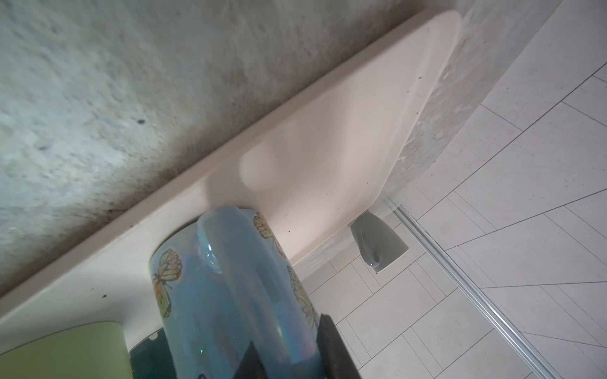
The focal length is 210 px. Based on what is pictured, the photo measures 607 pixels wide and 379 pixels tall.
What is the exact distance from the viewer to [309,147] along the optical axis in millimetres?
133

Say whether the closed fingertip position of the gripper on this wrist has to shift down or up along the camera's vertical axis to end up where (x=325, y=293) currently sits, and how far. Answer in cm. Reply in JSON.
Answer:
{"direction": "down", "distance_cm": 25.5}

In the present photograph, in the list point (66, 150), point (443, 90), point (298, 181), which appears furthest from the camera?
point (443, 90)

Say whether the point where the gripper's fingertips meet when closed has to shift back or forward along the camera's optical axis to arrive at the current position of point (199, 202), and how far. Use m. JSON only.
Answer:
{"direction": "forward", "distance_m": 0.019}

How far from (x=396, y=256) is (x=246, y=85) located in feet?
1.336

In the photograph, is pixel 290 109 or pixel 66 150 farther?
pixel 290 109

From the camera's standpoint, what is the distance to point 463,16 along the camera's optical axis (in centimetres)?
13.4

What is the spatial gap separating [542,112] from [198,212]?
0.483m

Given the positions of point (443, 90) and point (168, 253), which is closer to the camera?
point (168, 253)

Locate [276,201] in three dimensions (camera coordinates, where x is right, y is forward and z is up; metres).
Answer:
(-0.013, 0.163, 0.000)

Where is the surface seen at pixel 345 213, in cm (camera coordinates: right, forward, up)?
(8.3, 33.6, -1.8)

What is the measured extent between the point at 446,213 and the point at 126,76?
738 mm

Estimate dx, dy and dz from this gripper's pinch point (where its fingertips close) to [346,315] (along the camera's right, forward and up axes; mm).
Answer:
(182, 630, -312)

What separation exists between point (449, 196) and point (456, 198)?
0.061 feet

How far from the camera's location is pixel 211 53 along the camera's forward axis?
0.226ft

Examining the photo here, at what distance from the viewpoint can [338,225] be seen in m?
0.374

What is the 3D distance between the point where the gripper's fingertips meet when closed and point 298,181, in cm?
9.3

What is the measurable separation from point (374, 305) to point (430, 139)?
1.916 ft

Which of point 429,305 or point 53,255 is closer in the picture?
point 53,255

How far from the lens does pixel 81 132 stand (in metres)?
0.065

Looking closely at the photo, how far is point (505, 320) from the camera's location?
63.7 centimetres

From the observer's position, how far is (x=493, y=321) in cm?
65.2

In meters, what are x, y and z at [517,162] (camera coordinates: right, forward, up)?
(0.403, 0.379, 0.066)

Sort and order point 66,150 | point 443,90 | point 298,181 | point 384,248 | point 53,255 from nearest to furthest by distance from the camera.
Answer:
point 66,150
point 53,255
point 298,181
point 443,90
point 384,248

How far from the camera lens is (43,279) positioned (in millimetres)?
83

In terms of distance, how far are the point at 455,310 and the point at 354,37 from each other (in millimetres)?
869

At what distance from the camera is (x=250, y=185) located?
0.128 metres
